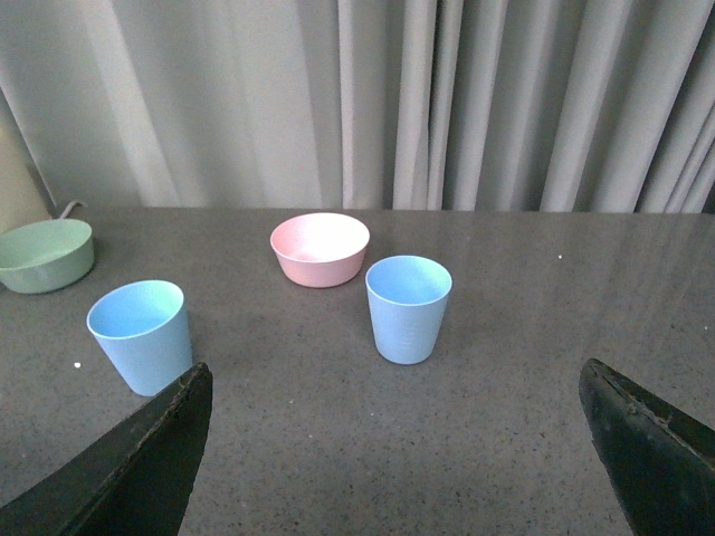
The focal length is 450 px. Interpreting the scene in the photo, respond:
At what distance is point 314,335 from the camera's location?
458 mm

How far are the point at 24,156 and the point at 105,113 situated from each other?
0.495ft

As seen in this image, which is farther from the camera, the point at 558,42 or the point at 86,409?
the point at 558,42

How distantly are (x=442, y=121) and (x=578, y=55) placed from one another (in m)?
0.194

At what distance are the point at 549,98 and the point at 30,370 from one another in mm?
710

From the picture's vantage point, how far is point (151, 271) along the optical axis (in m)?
0.563

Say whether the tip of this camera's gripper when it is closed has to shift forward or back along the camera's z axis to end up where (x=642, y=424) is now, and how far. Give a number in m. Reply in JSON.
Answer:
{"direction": "back", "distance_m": 0.021}

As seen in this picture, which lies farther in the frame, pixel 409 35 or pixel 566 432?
pixel 409 35

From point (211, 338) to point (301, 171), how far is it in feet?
1.066

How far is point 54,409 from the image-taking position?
382 mm

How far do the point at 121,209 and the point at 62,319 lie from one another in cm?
28.6

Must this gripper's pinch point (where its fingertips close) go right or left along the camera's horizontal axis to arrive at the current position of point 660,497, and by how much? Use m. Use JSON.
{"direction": "right", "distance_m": 0.045}

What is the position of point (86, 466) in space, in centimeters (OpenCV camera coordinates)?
(-4.1, 2.9, 6.7)

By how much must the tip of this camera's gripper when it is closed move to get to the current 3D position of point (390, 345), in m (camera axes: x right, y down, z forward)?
(0.022, 0.044, 0.308)

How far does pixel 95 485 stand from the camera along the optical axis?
0.063m

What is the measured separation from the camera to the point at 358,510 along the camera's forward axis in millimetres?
307

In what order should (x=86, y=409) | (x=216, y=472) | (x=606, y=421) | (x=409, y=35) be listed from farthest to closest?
(x=409, y=35) → (x=86, y=409) → (x=216, y=472) → (x=606, y=421)

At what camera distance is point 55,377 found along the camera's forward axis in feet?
1.351

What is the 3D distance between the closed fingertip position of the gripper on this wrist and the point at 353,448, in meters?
0.273

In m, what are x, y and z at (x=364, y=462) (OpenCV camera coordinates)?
(0.005, 0.145, 0.338)

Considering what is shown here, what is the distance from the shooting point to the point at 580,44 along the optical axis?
1.894 ft

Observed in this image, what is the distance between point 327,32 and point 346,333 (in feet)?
1.261

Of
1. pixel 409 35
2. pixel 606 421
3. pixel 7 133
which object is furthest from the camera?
pixel 7 133

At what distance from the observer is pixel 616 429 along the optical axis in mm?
87

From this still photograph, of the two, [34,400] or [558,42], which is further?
[558,42]

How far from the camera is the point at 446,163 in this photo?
0.672 meters

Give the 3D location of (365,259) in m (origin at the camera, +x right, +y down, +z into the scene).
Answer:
(0.011, -0.018, 0.582)
